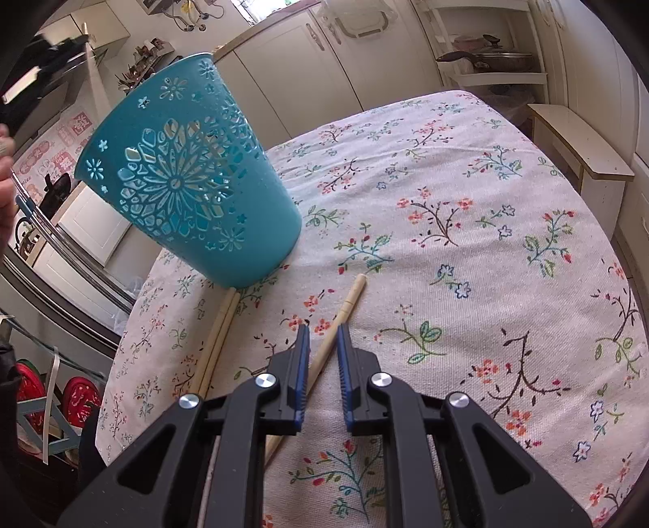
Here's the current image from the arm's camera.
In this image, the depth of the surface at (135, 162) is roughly 94 millimeters.
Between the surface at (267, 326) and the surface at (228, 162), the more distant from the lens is the surface at (267, 326).
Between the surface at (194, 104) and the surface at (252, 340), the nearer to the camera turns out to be the surface at (194, 104).
